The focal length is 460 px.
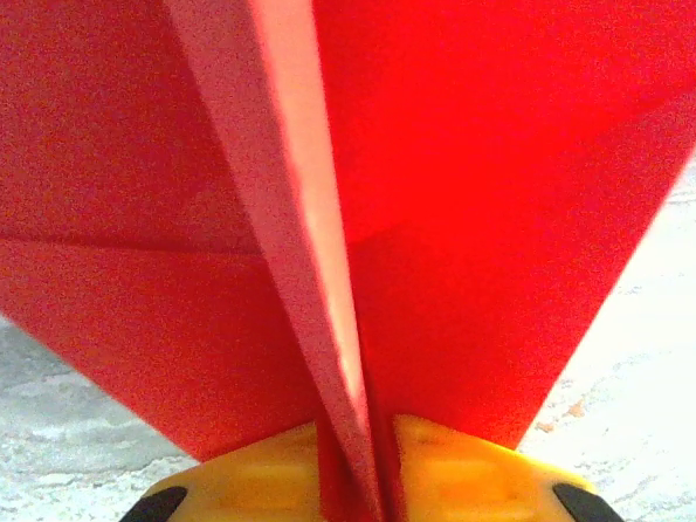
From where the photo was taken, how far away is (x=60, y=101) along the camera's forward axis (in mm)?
70

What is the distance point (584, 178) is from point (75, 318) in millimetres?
94

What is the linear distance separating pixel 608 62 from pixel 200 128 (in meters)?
0.069

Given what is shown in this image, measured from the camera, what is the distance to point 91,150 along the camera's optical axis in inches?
2.86

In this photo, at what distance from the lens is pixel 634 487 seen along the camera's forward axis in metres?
0.112

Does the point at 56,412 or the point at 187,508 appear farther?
the point at 56,412

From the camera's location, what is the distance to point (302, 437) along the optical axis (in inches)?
3.11

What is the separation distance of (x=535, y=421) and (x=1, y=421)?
107 millimetres

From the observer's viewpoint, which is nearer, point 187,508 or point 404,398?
point 187,508

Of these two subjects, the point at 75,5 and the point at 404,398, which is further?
the point at 404,398

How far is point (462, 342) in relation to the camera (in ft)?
0.287

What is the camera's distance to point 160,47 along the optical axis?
68 mm

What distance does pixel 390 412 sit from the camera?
0.288 feet

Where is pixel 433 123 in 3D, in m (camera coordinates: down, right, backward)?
(-0.023, 0.014, -0.076)

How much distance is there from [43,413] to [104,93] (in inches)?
2.32

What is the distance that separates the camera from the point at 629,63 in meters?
0.077

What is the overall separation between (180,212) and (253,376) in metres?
0.032

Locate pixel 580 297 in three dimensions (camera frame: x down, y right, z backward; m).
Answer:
(0.007, 0.047, -0.090)

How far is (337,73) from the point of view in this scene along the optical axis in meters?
0.072

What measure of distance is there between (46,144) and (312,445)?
0.209ft

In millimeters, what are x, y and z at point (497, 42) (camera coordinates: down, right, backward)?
(-35, 24, -73)
